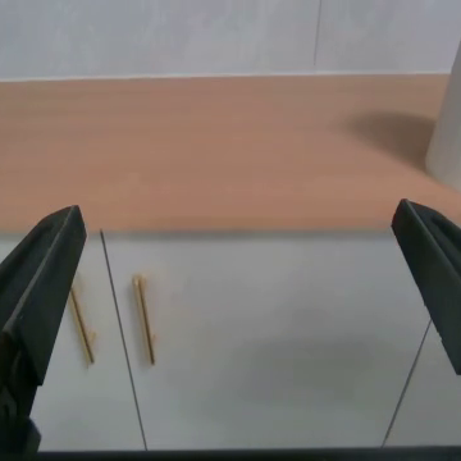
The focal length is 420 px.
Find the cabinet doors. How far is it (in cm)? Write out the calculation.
Pixel: (250, 320)
Edge pixels: (132, 341), (419, 340)
Size in pixels = sqrt((419 - 132)^2 + (341 - 340)^2) = 287 px
True size ≈ 38.4 cm
Distance from the camera = focal length * true size / size in pixels = 420 * 38.4 / 287 = 56.2 cm
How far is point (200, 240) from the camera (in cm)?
44.2
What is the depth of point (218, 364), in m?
0.580
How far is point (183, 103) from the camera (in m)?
0.736
